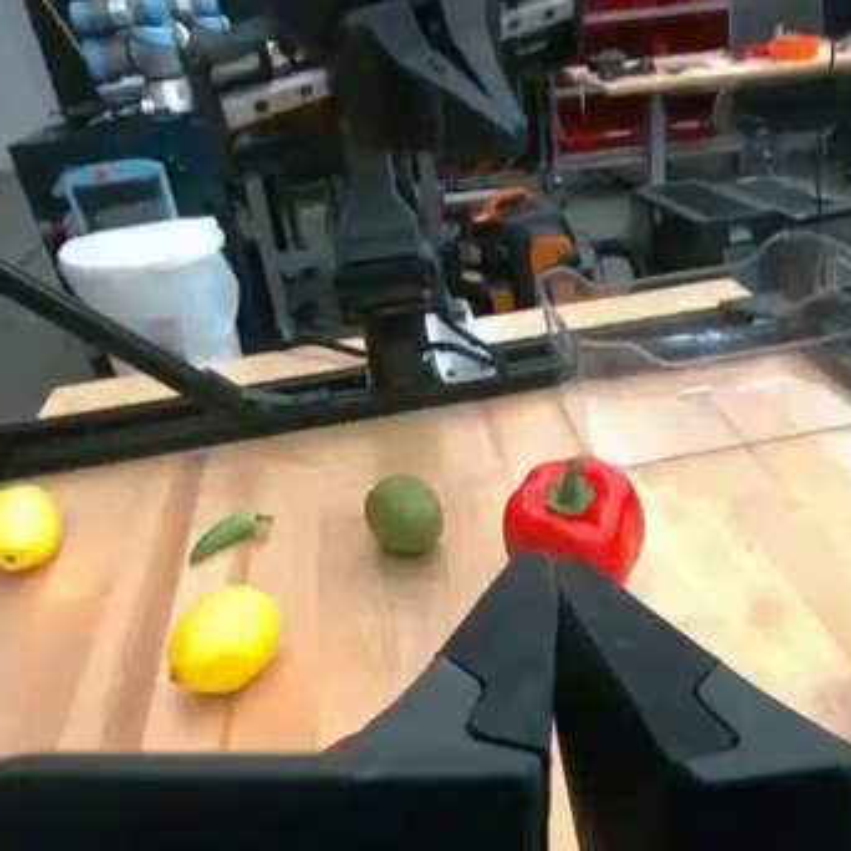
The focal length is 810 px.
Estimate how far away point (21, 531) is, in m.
0.555
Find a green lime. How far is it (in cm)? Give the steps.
Location: (404, 501)
Edge pixels: (404, 476), (404, 553)
Apparent size = 553 − 476 = 77 px
True size ≈ 5.0 cm
Distance from the camera = focal length × true size ÷ apparent size = 810 × 5.0 ÷ 77 = 52.6 cm
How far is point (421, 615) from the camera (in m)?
0.490
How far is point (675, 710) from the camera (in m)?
0.065
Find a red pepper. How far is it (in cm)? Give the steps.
Location: (573, 513)
Edge pixels: (512, 494), (642, 529)
Apparent size = √((642 − 512)² + (529 − 494)²) = 135 px
True size ≈ 7.5 cm
Distance from the camera = focal length × true size ÷ apparent size = 810 × 7.5 ÷ 135 = 45.0 cm
